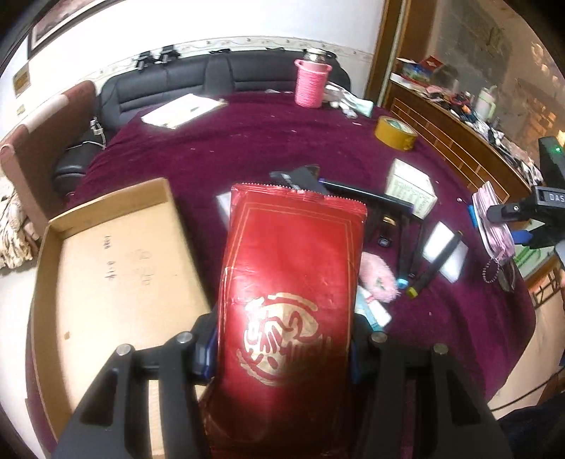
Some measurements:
So is the spot at pixel (x=395, y=136) further from the camera than 18 cm, would you say? Yes or no? yes
Depth of the spot at pixel (x=235, y=265) from the viewer? approximately 8.7 cm
In this image, is the spot at pixel (x=154, y=127) over 73 cm away from the camera? Yes or no? no
